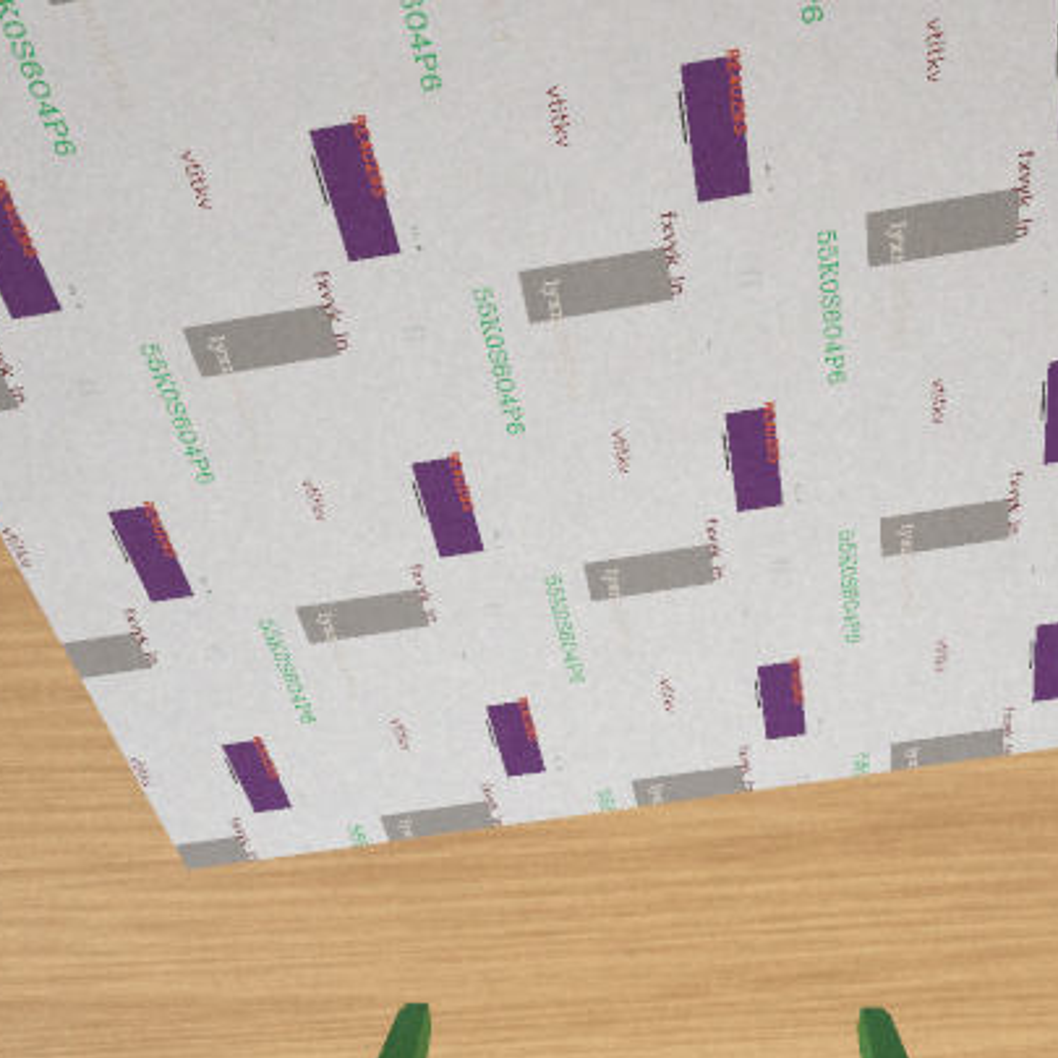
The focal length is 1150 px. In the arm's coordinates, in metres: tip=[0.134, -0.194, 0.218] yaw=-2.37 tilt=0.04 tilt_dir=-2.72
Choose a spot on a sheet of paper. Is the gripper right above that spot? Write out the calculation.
Sheet of paper: at (620, 374)
Going straight down, the gripper lands at: (623, 481)
Error right in the picture ≈ 0.000 m
Error up in the picture ≈ 0.025 m
Picture right, in the arm's axes = (cos(yaw), sin(yaw)) = (cos(-2.37), sin(-2.37)) = (-0.717, -0.697)
Picture up, in the arm's axes = (-sin(yaw), cos(yaw)) = (0.697, -0.717)
Move = error right × picture right + error up × picture up = 0.000 × (-0.717, -0.697) + 0.025 × (0.697, -0.717) = (0.017, -0.018) m
New position = tip + move = (0.134, -0.194) + (0.017, -0.018) = (0.151, -0.212) m
Length of the move = √(0.017² + (-0.018)²) = 0.025 m
Lined up (within 0.02 m)? 0.025 ≥ 0.02, so no
